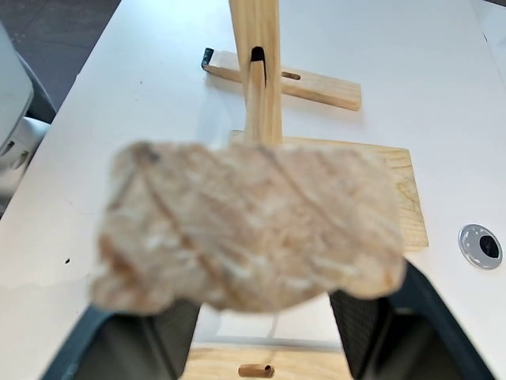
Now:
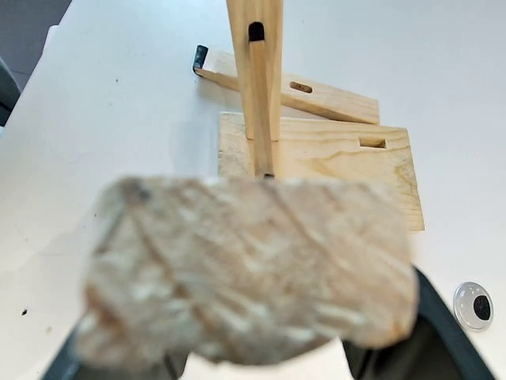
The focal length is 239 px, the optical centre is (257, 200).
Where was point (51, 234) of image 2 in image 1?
[91, 198]
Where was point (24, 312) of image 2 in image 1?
[67, 261]
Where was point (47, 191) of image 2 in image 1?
[88, 165]
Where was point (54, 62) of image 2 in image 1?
[91, 72]
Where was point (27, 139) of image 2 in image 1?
[71, 128]
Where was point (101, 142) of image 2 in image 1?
[130, 126]
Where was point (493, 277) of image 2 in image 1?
[495, 219]
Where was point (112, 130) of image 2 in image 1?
[139, 117]
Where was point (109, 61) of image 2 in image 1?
[135, 68]
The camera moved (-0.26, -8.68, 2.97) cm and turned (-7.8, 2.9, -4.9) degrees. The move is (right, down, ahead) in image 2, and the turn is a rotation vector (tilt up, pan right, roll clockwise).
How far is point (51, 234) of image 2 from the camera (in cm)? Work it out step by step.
Same point in image 1: (91, 198)
Lens distortion: small
With the camera's turn undone = (91, 198) rotated by (7.8, -2.9, 4.9) degrees = (72, 149)
Disparity in y = 149 - 234 = -85 px
Pixels from centre = 149 - 200 = -51 px
Depth = (focal length * move down - pixels from centre * move ahead) / disparity = (239 * (-8.68) - (-51) * 2.97) / (-85) = (-2074.52 - (-151.47)) / (-85) = -1923.05 / (-85) = 22.6 cm
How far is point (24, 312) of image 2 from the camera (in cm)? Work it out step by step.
Same point in image 1: (67, 261)
Lens distortion: small
With the camera's turn undone = (67, 261) rotated by (7.8, -2.9, 4.9) degrees = (47, 212)
Disparity in y = 212 - 312 = -100 px
Pixels from centre = 212 - 200 = 12 px
Depth = (focal length * move down - pixels from centre * move ahead) / disparity = (239 * (-8.68) - 12 * 2.97) / (-100) = (-2074.52 - 35.64) / (-100) = -2110.16 / (-100) = 21.1 cm
